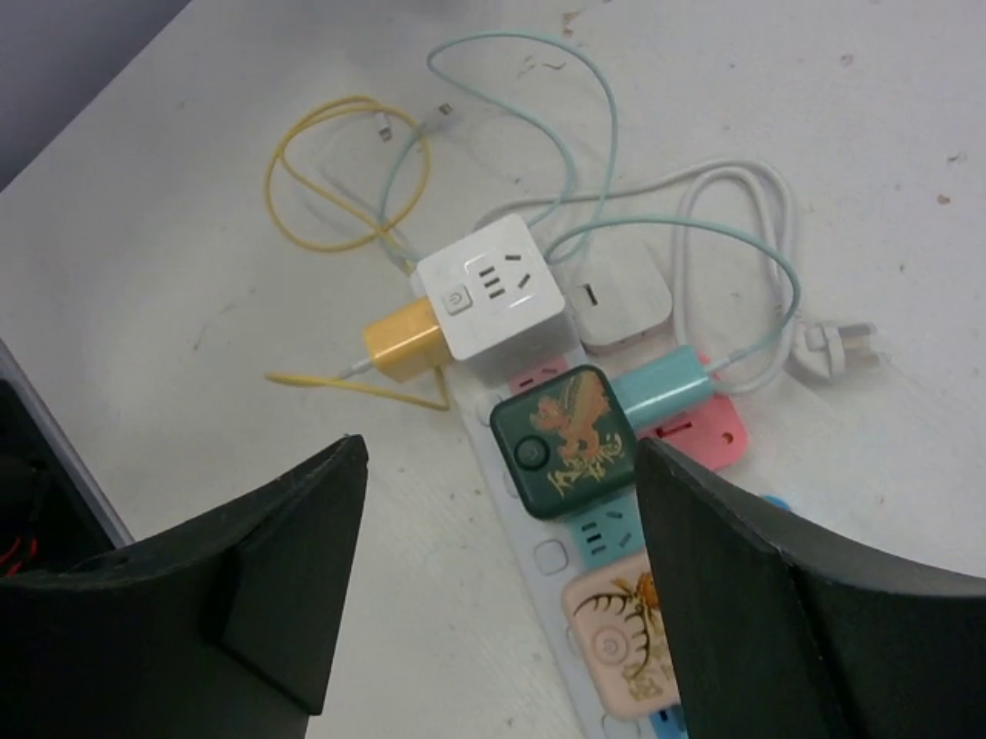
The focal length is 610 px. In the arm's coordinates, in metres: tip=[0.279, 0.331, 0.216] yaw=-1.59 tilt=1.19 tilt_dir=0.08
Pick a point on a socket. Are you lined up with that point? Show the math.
Socket: pixel (598, 536)
Spot straight below the gripper: (564, 502)
Gap right in the picture ≈ 0.009 m
Gap up in the picture ≈ -0.011 m
Picture right, in the arm's axes = (cos(yaw), sin(yaw)) = (cos(-1.59), sin(-1.59)) = (-0.019, -1.000)
Picture up, in the arm's axes = (-sin(yaw), cos(yaw)) = (1.000, -0.019)
Move = gap right × picture right + gap up × picture up = 0.009 × (-0.019, -1.000) + (-0.011) × (1.000, -0.019) = (-0.011, -0.009) m
Target = tip + move = (0.279, 0.331) + (-0.011, -0.009) = (0.268, 0.322) m
Length of the move = √((-0.011)² + (-0.009)²) = 0.014 m
Lined up (within 0.02 m)? 0.014 < 0.02, so yes
